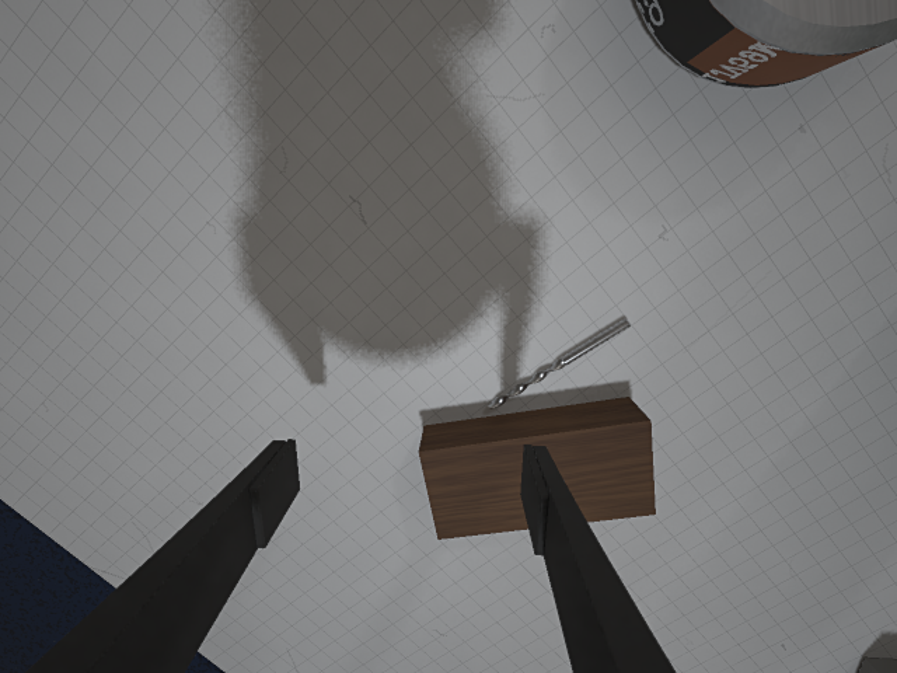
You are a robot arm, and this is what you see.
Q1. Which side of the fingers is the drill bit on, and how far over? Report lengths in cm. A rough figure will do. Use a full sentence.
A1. The arm's lateral step to align the jaws with the drill bit is 5cm right.

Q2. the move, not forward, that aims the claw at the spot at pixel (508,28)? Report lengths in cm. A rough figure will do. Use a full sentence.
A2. Depth aside, aligning with the spot at pixel (508,28) needs a move of 3cm right and 13cm up.

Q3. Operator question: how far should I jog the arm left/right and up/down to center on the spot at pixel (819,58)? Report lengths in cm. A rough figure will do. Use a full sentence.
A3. Aligning the claw with the spot at pixel (819,58) in the gripper frame takes 10cm right and 11cm up.

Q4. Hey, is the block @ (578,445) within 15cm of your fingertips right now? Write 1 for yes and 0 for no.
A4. 1

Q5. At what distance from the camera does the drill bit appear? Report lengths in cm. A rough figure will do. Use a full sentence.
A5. The camera is separated from the drill bit by 15cm.

